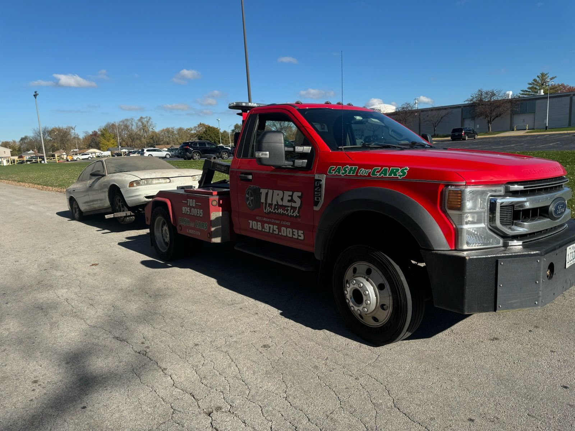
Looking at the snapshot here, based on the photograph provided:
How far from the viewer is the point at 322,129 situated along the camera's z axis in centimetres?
439

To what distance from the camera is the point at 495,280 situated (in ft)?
9.86

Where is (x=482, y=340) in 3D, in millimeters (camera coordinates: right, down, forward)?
(1656, 1062, 3689)

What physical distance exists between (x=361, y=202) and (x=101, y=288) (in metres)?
3.74

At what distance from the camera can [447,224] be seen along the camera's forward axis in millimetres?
3096

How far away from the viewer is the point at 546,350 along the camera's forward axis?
136 inches

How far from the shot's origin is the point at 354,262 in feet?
12.2

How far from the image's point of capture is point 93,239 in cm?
868

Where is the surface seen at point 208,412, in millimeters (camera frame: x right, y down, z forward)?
(-515, 1290, 2844)

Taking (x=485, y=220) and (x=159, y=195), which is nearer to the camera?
(x=485, y=220)

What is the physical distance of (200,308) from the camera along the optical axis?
4680mm

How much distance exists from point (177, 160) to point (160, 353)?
37951 millimetres

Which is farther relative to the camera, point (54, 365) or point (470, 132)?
point (470, 132)

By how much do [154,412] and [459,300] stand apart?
2.21 m

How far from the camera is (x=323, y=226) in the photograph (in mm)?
3916

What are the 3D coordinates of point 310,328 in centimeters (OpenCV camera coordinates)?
(22, 106, 407)

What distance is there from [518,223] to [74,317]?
4308mm

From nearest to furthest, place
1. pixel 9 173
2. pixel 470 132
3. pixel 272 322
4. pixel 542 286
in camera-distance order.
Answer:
pixel 542 286 → pixel 272 322 → pixel 9 173 → pixel 470 132

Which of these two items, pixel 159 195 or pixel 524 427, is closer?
pixel 524 427

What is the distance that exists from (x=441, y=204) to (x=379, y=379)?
1.34m

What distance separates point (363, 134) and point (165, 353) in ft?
9.38

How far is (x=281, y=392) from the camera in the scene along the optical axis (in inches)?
120

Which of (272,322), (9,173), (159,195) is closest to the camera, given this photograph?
(272,322)
